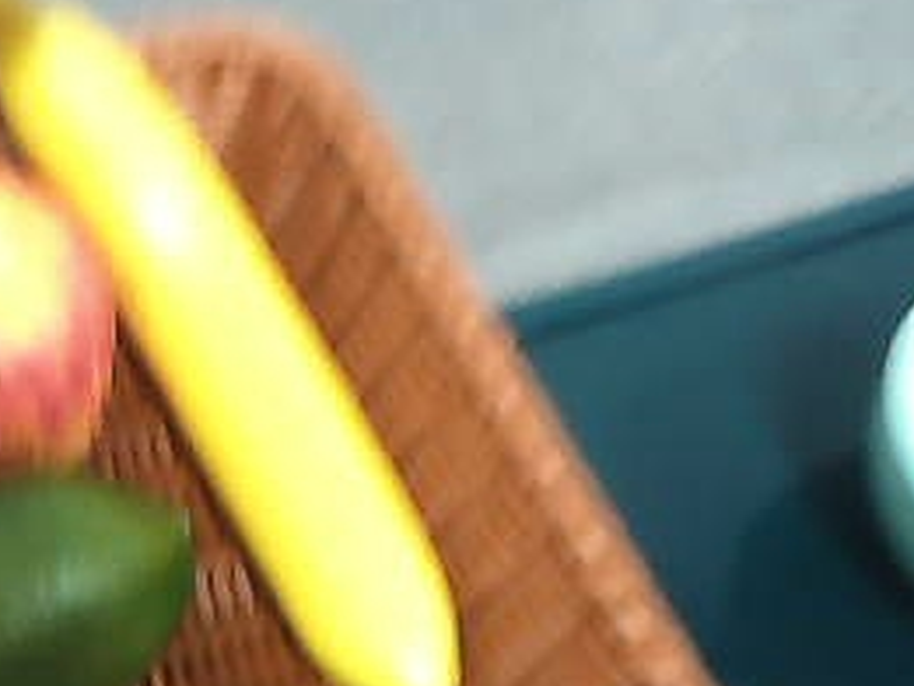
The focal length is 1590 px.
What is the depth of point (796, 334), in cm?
46.0
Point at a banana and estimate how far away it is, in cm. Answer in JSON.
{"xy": [302, 474], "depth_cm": 35.8}
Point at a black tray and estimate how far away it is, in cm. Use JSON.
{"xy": [712, 376], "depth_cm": 44.9}
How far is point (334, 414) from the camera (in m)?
0.370
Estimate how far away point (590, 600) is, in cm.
34.6
